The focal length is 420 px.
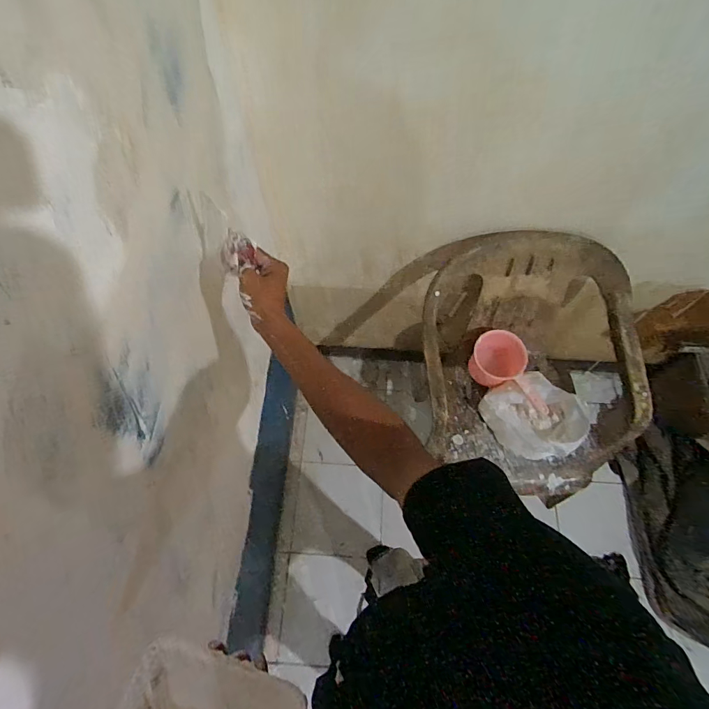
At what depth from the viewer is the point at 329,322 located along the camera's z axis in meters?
1.55

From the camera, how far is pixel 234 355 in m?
0.86

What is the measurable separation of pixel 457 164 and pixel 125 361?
30.54 inches

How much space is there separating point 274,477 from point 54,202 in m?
1.29

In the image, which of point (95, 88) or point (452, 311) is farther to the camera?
point (452, 311)

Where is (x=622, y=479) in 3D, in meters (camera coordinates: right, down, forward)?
(1.027, 0.478, 1.610)

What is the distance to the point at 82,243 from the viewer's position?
39.3 centimetres

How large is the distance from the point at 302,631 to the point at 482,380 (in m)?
0.98

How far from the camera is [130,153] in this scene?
18.15 inches

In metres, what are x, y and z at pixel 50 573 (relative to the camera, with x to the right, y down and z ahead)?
(-0.272, 0.196, 0.375)

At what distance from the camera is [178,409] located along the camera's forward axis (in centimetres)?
61.8

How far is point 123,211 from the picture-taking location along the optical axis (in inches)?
17.71

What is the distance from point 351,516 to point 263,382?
690 millimetres

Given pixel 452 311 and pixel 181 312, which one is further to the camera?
pixel 452 311

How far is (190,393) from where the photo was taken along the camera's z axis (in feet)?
2.17

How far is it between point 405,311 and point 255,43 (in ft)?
2.86

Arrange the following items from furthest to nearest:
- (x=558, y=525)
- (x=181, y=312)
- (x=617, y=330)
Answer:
1. (x=558, y=525)
2. (x=617, y=330)
3. (x=181, y=312)

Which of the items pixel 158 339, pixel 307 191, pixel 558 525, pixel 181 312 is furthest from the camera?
pixel 558 525

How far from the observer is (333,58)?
2.488ft

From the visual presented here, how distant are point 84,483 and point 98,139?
336 millimetres

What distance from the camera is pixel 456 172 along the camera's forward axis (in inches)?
36.55

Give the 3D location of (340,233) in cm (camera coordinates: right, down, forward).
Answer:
(-3.7, -32.8, 113.7)

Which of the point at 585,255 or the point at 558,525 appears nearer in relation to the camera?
the point at 585,255
